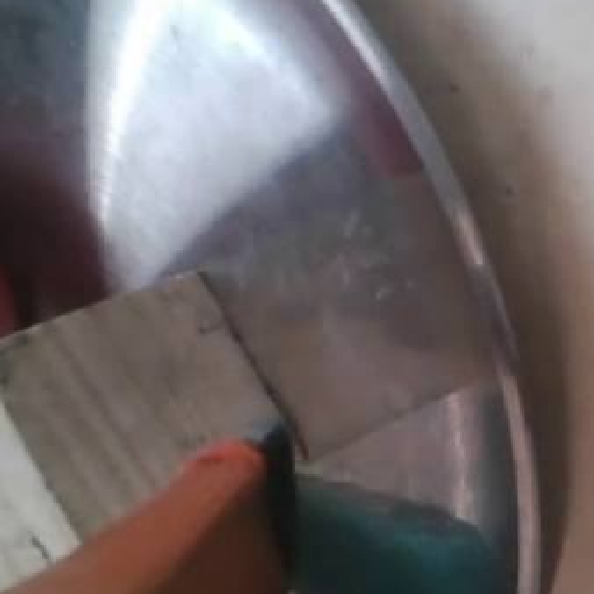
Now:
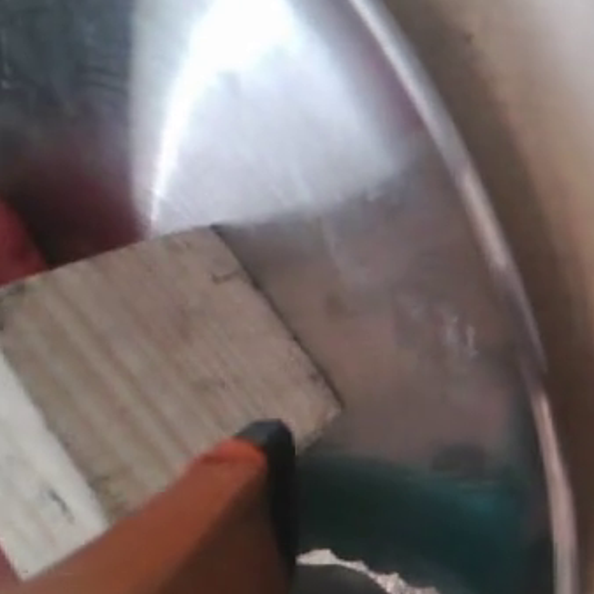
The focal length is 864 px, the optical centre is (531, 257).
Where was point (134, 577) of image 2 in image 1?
on the gripper
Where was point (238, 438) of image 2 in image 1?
on the gripper
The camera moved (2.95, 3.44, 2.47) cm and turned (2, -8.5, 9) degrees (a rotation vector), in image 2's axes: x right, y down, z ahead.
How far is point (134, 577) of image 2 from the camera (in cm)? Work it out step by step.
In image 1: it moves with the camera, so can't triangulate
Depth by eye ≈ 7.7 cm
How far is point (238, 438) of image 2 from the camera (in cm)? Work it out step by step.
In image 1: it moves with the camera, so can't triangulate
Depth by eye ≈ 10.8 cm
